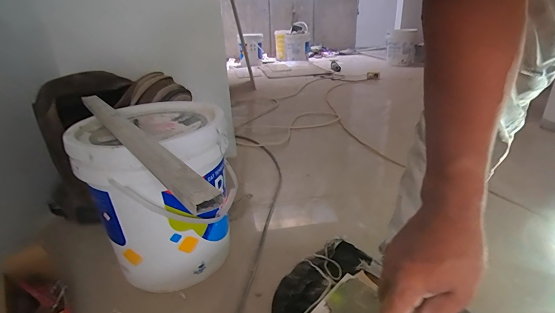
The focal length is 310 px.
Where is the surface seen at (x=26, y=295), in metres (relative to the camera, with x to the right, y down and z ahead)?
(-0.475, 0.261, 0.581)

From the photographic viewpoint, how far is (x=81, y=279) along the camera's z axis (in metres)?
0.668

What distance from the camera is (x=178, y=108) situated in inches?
29.80

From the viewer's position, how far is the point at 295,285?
644 millimetres

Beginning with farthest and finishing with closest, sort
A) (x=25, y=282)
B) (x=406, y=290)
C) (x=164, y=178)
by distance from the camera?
(x=25, y=282) > (x=164, y=178) > (x=406, y=290)

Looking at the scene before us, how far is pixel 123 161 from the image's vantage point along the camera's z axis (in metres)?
0.505

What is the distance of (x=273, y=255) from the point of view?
29.37 inches

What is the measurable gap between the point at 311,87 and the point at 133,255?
197.9 centimetres

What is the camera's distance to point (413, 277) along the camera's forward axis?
10.51 inches

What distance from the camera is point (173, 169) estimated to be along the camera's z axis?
1.258ft

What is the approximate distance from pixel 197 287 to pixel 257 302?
138 mm

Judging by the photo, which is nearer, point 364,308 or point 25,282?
point 364,308

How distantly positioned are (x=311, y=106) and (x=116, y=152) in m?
1.789

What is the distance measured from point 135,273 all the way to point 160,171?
1.184ft

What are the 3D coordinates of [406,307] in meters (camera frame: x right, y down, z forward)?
(0.115, 0.135, 0.274)

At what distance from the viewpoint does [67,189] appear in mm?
810

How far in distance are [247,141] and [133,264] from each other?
82.7 cm

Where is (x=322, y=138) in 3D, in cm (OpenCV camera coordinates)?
(22.9, -9.0, 156.3)

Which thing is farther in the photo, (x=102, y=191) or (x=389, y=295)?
(x=102, y=191)

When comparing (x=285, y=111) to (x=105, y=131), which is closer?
(x=105, y=131)

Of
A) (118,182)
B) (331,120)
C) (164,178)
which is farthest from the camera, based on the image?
(331,120)

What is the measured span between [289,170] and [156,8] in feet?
2.157

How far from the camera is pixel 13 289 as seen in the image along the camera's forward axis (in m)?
0.581
